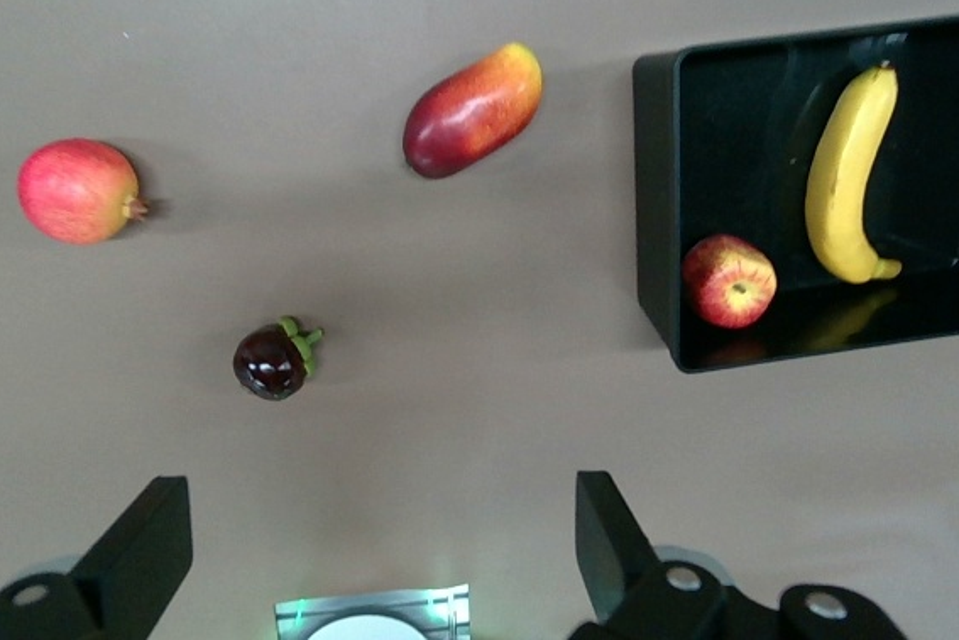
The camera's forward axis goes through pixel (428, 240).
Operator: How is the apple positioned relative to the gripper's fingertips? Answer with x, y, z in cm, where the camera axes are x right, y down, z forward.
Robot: [24.7, -3.2, 34.9]
